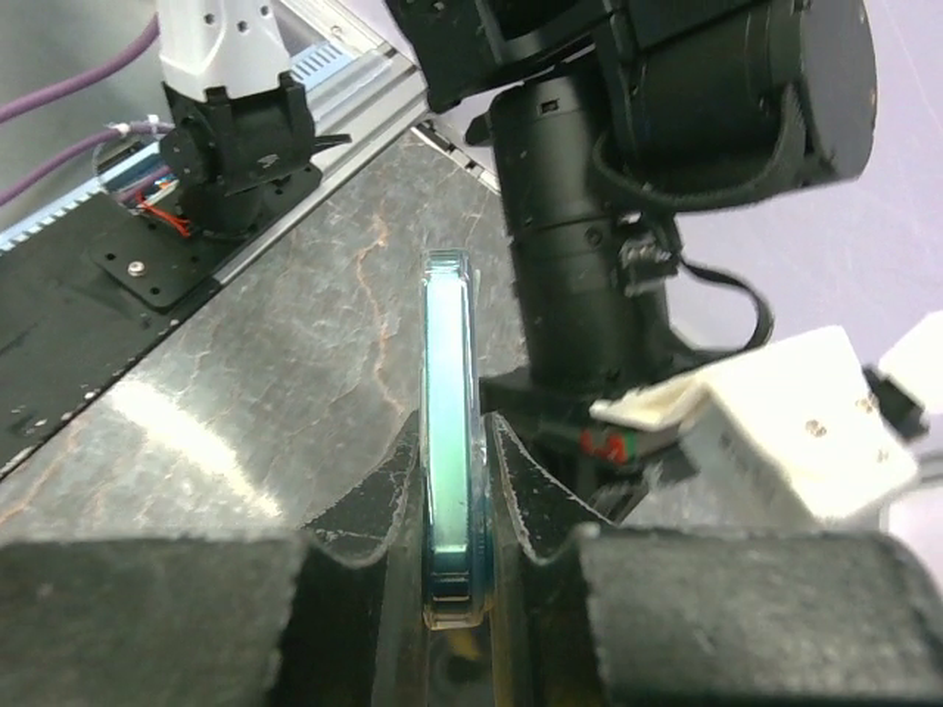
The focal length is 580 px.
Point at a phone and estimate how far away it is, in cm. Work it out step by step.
Location: (450, 368)
Endpoints: (453, 250), (457, 628)
Apparent size = √((457 - 453)² + (628 - 250)²) = 378 px
Real size ≈ 7.2 cm
Distance from the camera = focal length · real size / apparent size = 580 · 7.2 / 378 = 11.0 cm
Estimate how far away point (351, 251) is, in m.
0.519
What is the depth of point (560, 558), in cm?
4.0
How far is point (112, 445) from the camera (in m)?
0.379
